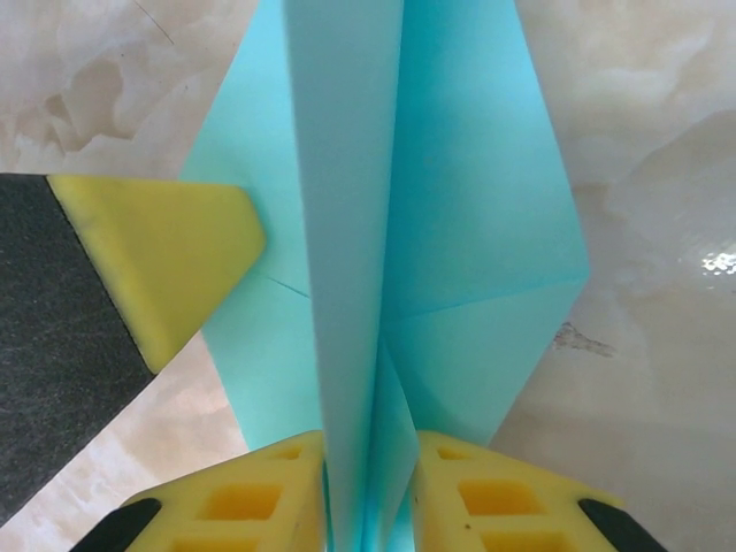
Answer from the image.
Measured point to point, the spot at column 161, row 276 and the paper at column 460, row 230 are 2.3 inches apart.
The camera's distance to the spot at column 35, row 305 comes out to 2.4 inches.
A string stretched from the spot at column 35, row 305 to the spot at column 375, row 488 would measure 2.8 inches.
